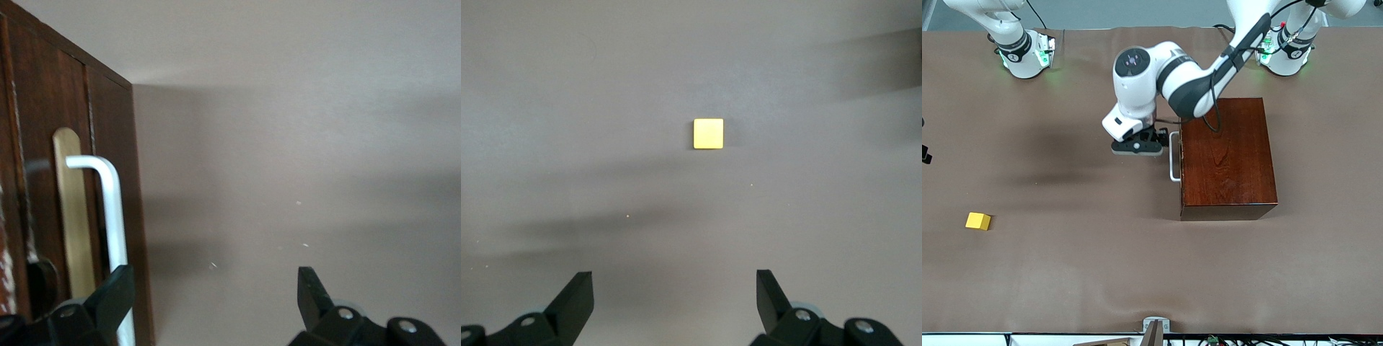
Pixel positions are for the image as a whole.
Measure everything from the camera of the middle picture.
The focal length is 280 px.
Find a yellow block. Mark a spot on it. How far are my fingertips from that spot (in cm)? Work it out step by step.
Where the fingertips would meet: at (674, 275), depth ≈ 16.4 cm
Yellow block: at (709, 134), depth ≈ 47.1 cm
Ahead = object depth - fingertip depth = 47.1 - 16.4 = 30.7 cm
Right of the fingertips ≈ 3.8 cm
Down from the fingertips ≈ -12.7 cm
Distance = √(ahead² + right² + down²) = √(30.7² + 3.8² + (-12.7)²) = 33.4 cm
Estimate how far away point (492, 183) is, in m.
0.543
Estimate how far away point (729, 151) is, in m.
0.522
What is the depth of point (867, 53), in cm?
48.7
